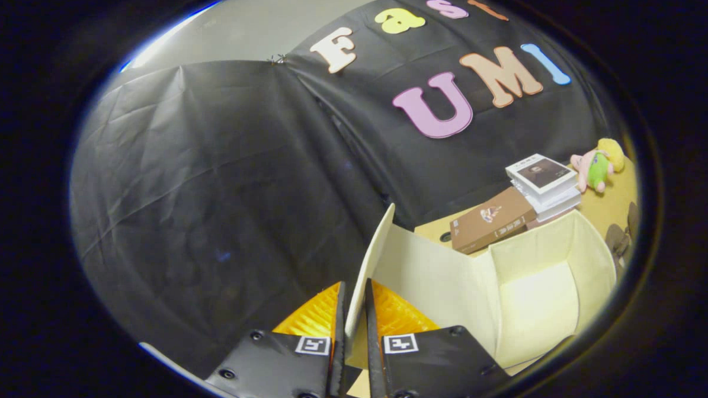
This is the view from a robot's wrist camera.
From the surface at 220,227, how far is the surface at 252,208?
11.4 cm

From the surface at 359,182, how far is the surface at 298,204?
31.4 cm

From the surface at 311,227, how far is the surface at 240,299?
33.8 cm

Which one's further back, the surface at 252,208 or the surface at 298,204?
the surface at 298,204

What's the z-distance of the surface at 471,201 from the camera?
85.5 cm

